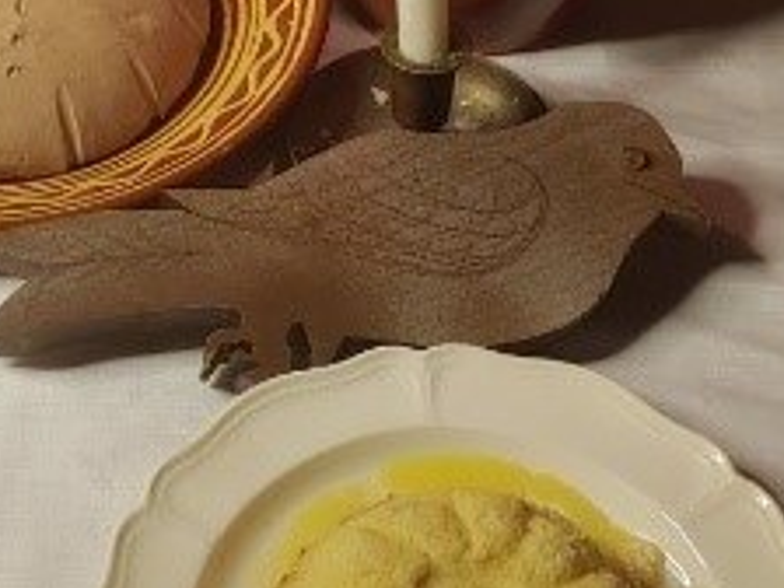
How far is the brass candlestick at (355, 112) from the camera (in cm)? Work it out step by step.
Endpoints: (208, 178), (545, 101)
Actual size ≈ 16.9 cm
Size in the image = √((545 − 208)² + (178 − 101)²) = 346 px
Focal length ≈ 1820 px
Distance = focal length × actual size / size in the image = 1820 × 16.9 / 346 = 88.9 cm
